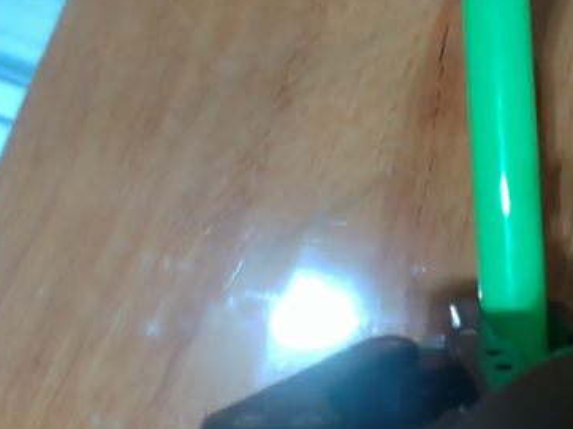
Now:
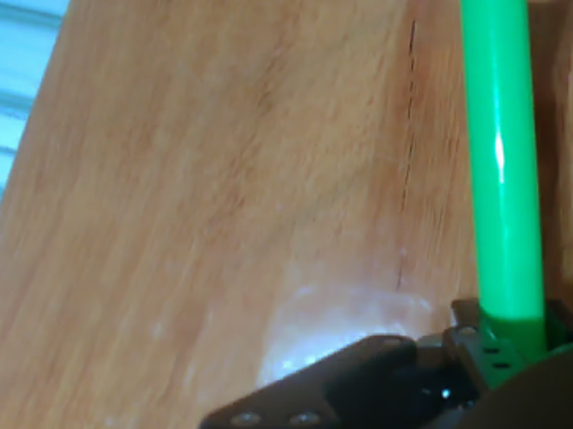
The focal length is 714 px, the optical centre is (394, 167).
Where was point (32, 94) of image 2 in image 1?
[33, 59]
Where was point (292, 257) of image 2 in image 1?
[299, 263]
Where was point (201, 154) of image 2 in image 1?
[211, 145]
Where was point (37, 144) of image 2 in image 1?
[36, 117]
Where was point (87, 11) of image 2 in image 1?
out of view
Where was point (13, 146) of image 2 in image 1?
[9, 115]
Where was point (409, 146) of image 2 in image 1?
[431, 159]
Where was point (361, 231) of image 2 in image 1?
[374, 244]
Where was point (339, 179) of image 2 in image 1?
[355, 187]
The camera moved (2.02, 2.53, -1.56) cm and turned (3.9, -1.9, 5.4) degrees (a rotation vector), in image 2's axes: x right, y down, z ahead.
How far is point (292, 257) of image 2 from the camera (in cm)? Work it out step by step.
Match in image 1: (299, 263)
Lens distortion: small
With the camera's turn undone = (299, 263) rotated by (-3.9, 1.9, -5.4) degrees = (334, 320)
Parallax in y = 320 - 257 = 63 px
Pixels from centre = 320 - 167 = 153 px
Depth = (focal length × move down - pixels from centre × move ahead) / parallax = (714 × 2.53 - 153 × (-1.56)) / 63 = (1806.42 - (-238.68)) / 63 = 2045.1 / 63 = 32.5 cm
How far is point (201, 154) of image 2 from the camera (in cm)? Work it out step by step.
Match in image 1: (211, 145)
Lens distortion: small
With the camera's turn undone = (211, 145) rotated by (-3.9, 1.9, -5.4) degrees = (237, 210)
Parallax in y = 210 - 154 = 56 px
Pixels from centre = 210 - 167 = 43 px
Depth = (focal length × move down - pixels from centre × move ahead) / parallax = (714 × 2.53 - 43 × (-1.56)) / 56 = (1806.42 - (-67.08)) / 56 = 1873.5 / 56 = 33.5 cm
